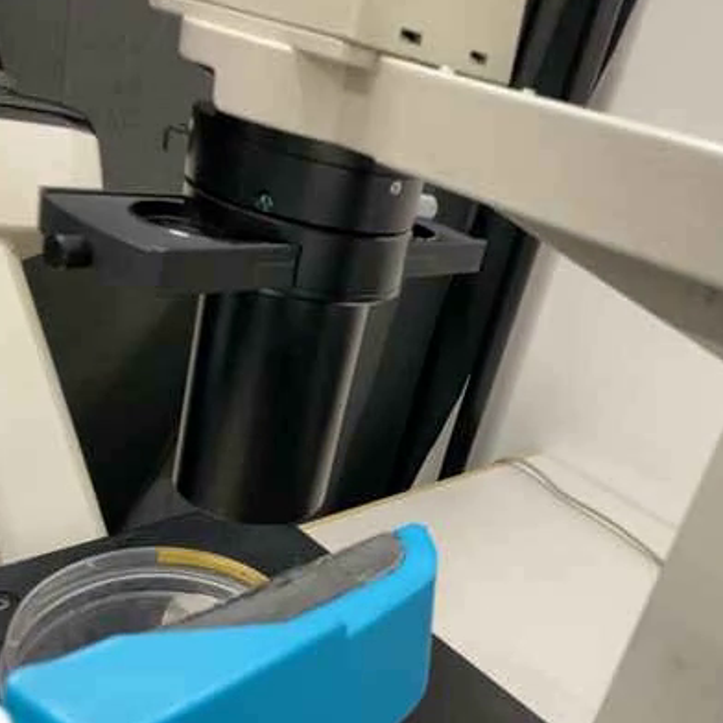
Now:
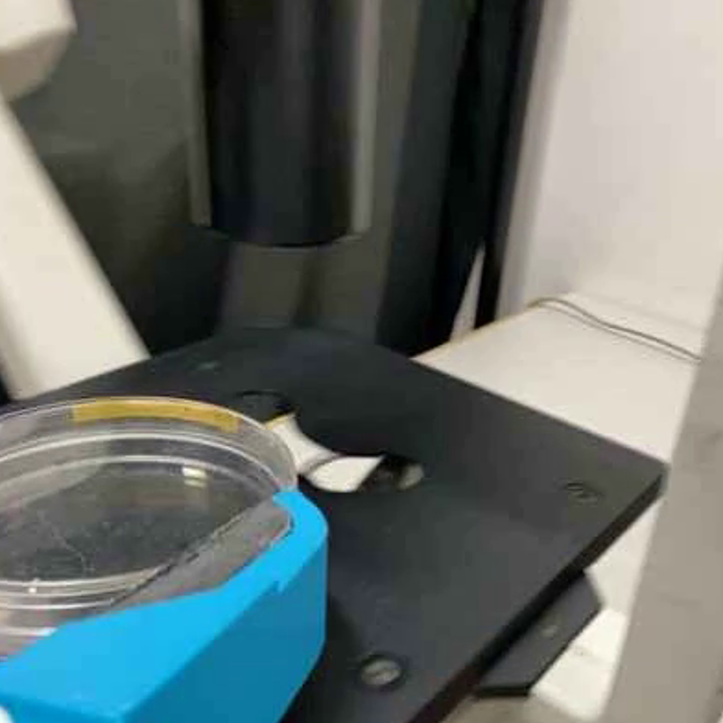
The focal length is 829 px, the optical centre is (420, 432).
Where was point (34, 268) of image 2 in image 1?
[20, 435]
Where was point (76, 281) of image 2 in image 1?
[58, 449]
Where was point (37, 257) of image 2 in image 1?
[26, 424]
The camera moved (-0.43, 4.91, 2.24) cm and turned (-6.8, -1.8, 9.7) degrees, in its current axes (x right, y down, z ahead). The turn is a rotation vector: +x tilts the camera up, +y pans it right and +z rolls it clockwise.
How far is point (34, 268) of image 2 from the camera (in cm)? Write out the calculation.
Match in image 1: (20, 435)
Lens distortion: small
With the camera's turn undone = (20, 435) rotated by (6.8, 1.8, -9.7) degrees = (49, 402)
Disparity in y = 402 - 268 = 134 px
Pixels from centre = 402 - 432 = -30 px
Depth = (focal length · move down - pixels from centre · move ahead) / disparity = (829 · 4.91 - (-30) · 2.24) / 134 = (4070.39 - (-67.2)) / 134 = 4137.59 / 134 = 30.9 cm
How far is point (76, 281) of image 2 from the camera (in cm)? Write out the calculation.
Match in image 1: (58, 449)
Lens distortion: small
With the camera's turn undone = (58, 449) rotated by (6.8, 1.8, -9.7) degrees = (88, 409)
Disparity in y = 409 - 281 = 128 px
Pixels from centre = 409 - 432 = -23 px
Depth = (focal length · move down - pixels from centre · move ahead) / disparity = (829 · 4.91 - (-23) · 2.24) / 128 = (4070.39 - (-51.52)) / 128 = 4121.91 / 128 = 32.2 cm
